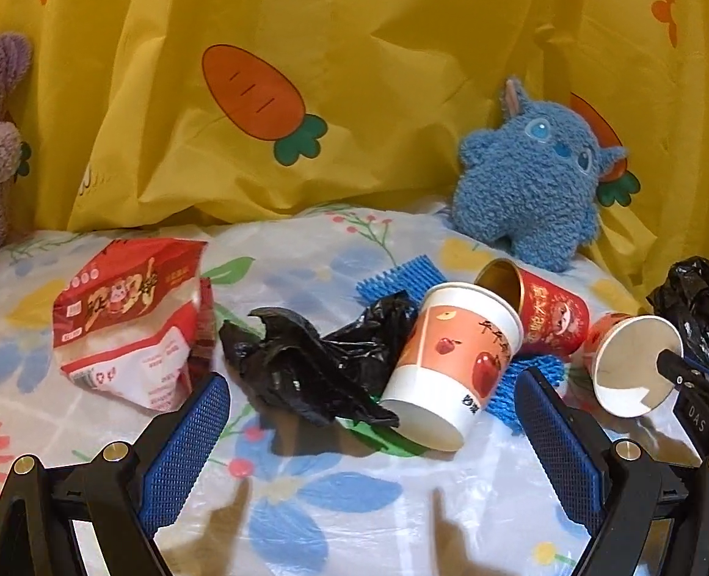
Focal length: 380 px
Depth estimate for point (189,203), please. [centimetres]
Roughly 32.0 cm
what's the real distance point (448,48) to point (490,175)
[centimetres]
Roughly 15.0 cm
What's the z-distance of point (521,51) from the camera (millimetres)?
Roughly 340 mm
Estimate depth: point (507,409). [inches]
Roughly 8.9 in
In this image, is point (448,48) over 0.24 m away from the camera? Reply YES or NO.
YES
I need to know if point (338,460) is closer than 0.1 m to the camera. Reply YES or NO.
NO
